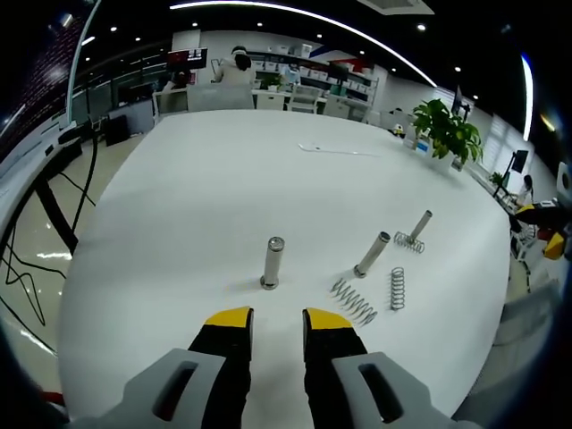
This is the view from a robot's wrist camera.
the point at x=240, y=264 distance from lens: 18 cm.
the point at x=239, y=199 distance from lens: 26 cm.
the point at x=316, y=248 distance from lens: 21 cm.
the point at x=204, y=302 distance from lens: 15 cm.
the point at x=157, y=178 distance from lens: 28 cm.
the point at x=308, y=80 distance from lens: 434 cm.
